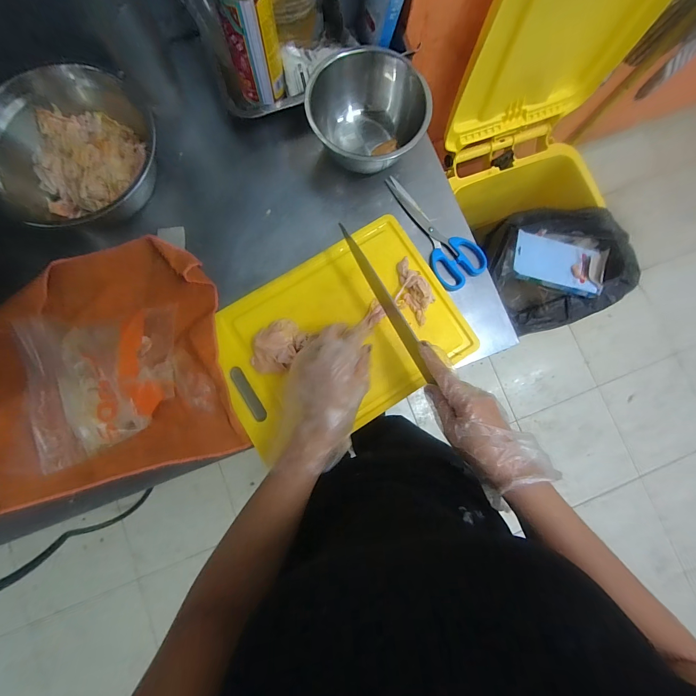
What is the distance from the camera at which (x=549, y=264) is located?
0.727m

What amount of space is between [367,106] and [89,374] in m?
0.526

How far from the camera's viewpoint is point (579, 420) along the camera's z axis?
127.7cm

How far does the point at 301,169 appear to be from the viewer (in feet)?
1.606

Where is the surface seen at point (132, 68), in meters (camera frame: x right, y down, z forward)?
(-0.299, -0.389, 0.431)

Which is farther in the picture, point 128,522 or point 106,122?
point 128,522

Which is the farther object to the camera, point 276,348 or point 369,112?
point 369,112

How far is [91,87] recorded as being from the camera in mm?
389

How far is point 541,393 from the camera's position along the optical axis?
4.257 ft

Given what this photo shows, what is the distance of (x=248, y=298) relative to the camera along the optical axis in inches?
17.89

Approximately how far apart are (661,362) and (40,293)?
76.05 inches

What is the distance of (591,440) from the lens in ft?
4.163

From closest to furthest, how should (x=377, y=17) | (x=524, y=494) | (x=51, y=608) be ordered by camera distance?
(x=524, y=494)
(x=377, y=17)
(x=51, y=608)

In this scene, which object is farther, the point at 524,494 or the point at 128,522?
the point at 128,522

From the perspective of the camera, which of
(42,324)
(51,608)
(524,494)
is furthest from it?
(51,608)

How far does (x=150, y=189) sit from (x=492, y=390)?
1304mm

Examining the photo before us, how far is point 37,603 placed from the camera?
3.434 feet

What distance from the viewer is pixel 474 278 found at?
0.475 m

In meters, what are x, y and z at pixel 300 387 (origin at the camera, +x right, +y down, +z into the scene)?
(-0.054, 0.045, 0.353)

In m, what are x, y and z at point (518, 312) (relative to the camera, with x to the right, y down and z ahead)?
(0.401, -0.083, 0.730)

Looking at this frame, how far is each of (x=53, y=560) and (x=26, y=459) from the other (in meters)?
1.068

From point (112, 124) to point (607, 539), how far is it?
1928mm

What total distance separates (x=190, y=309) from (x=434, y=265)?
365mm
